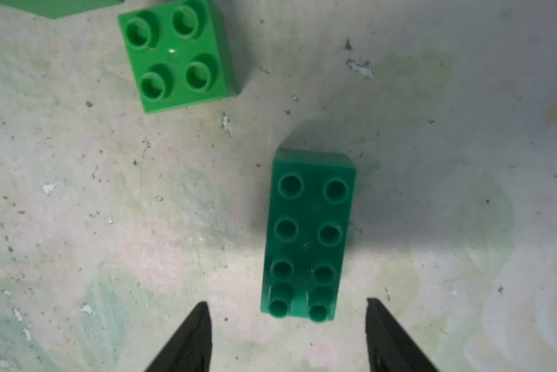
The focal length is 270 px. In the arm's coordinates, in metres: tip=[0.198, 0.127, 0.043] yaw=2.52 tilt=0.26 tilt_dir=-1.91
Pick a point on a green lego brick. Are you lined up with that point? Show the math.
Green lego brick: pixel (176, 39)
Where the gripper would land: (285, 287)
Error right in the picture: about -0.038 m
Error up in the picture: about 0.087 m
Picture right, in the arm's axes = (cos(yaw), sin(yaw)) = (cos(2.52), sin(2.52)) = (-0.813, 0.582)
Picture up, in the arm's axes = (-sin(yaw), cos(yaw)) = (-0.582, -0.813)
Move = error right * picture right + error up * picture up = -0.038 * (-0.813, 0.582) + 0.087 * (-0.582, -0.813) = (-0.020, -0.093) m
New position = tip + move = (0.198, 0.127) + (-0.020, -0.093) = (0.178, 0.034) m
Length of the move = sqrt((-0.020)^2 + (-0.093)^2) = 0.095 m
Lined up (within 0.02 m)? 0.095 >= 0.02, so no
